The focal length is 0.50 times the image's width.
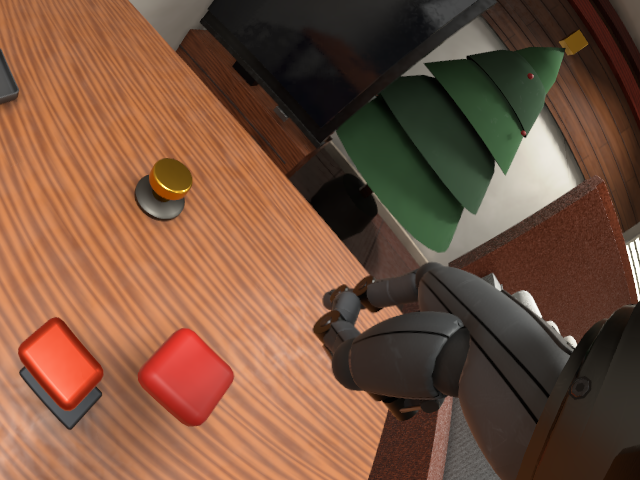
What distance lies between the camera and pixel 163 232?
0.448 metres

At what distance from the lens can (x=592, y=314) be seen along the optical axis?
1.896 metres

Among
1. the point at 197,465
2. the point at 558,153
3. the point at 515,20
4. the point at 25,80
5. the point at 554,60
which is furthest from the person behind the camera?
the point at 558,153

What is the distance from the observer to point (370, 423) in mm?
545

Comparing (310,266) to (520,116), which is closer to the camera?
(310,266)

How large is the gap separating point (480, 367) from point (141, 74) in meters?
0.767

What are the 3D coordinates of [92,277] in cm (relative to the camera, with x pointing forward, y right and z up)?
(33.4, -28.9, -4.8)

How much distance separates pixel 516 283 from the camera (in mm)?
2054

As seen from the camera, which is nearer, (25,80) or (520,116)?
(25,80)

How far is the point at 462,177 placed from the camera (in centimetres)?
147.9

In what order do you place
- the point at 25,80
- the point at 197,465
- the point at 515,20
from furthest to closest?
the point at 515,20 > the point at 25,80 > the point at 197,465

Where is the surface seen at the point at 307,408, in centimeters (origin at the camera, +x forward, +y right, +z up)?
(47.0, -2.0, -27.4)

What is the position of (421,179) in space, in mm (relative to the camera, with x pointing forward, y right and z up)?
(1522, 506, 302)

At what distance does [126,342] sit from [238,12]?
157.3cm

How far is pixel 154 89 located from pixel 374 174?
110.8 centimetres

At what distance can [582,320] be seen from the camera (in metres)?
1.954

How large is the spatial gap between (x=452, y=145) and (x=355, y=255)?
1.136 metres

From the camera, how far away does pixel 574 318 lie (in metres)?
1.977

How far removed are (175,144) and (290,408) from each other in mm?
510

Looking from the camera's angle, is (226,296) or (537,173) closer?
(226,296)

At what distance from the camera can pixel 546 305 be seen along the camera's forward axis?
203.1cm

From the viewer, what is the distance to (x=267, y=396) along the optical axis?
0.434 m

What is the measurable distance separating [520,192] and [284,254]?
104.92 inches
